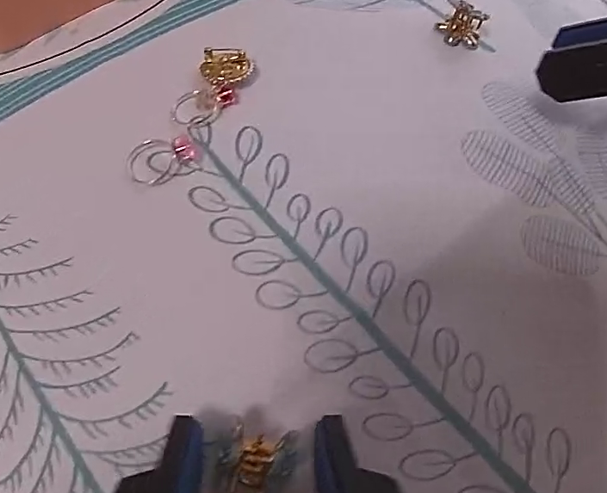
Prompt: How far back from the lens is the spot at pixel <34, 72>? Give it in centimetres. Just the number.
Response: 18.7

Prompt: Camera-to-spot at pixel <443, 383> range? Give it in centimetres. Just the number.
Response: 13.9

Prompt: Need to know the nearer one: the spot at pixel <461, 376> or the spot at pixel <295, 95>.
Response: spot at pixel <461, 376>

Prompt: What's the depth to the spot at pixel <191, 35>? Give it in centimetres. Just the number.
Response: 20.0

